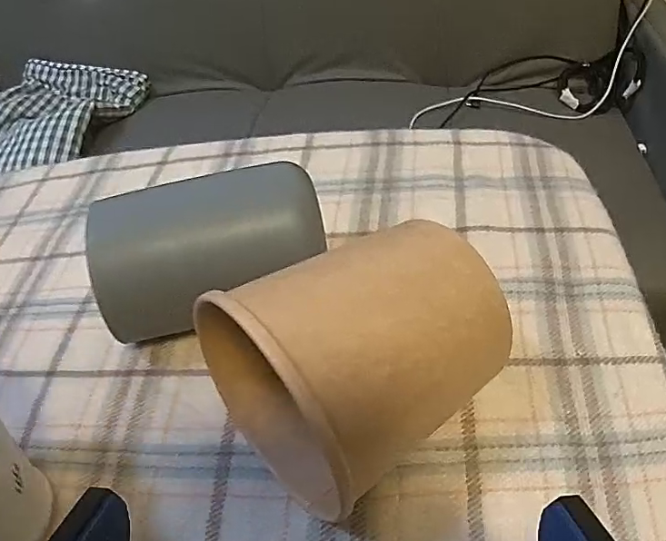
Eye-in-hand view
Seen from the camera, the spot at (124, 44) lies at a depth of 89.2 centimeters.
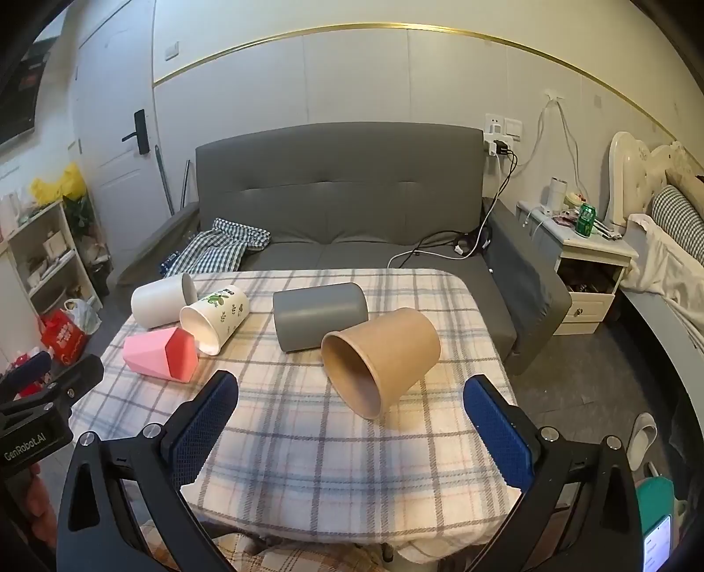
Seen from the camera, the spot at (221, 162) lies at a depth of 89.9 centimeters.
